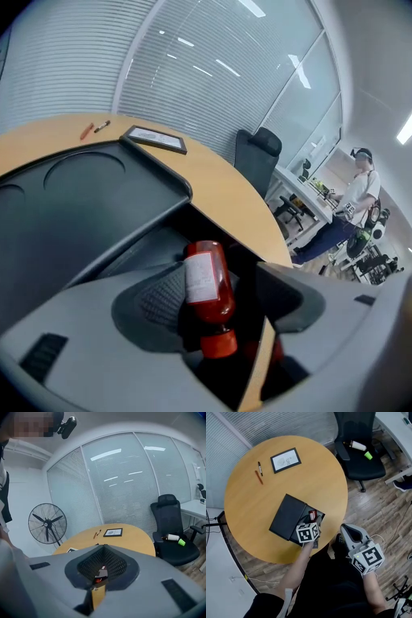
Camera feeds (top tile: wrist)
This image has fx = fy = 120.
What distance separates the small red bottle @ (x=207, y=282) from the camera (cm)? roughly 9.3 cm
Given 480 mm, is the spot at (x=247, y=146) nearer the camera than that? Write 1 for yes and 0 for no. 0
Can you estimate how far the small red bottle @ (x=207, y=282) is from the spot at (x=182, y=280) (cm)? roughly 2.1 cm
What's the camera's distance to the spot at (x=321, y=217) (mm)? roughly 758 mm
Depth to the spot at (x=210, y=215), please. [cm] roughly 22.1 cm
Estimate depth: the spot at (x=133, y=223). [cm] roughly 8.3 cm
